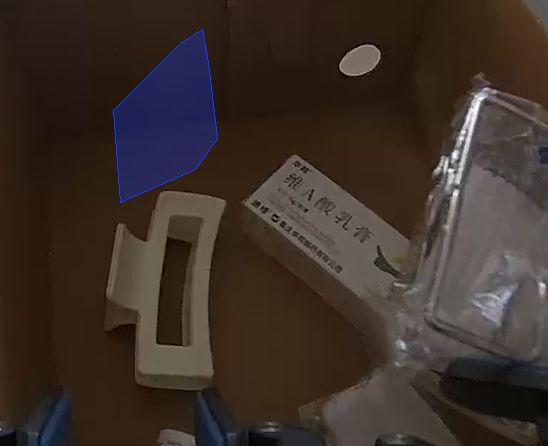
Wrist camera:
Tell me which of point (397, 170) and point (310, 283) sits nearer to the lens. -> Point (310, 283).
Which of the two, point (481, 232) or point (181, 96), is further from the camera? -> Point (181, 96).
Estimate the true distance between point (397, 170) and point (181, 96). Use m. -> 0.121 metres.
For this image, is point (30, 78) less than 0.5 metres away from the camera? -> Yes.
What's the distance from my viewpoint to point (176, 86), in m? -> 0.287 metres.
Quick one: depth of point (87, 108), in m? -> 0.282 metres.
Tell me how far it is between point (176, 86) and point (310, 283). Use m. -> 0.117 metres.
